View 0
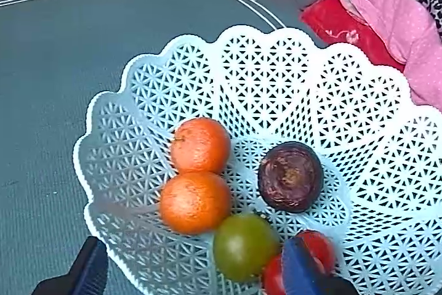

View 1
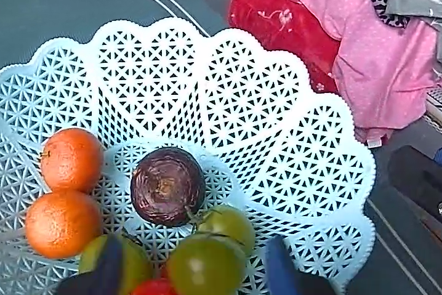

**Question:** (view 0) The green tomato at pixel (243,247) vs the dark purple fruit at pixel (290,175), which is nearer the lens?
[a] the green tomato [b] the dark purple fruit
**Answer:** a

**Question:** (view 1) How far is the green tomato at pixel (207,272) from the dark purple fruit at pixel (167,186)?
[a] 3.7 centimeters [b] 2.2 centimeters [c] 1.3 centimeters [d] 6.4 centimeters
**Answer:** d

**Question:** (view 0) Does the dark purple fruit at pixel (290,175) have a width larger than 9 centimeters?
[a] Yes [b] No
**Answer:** b

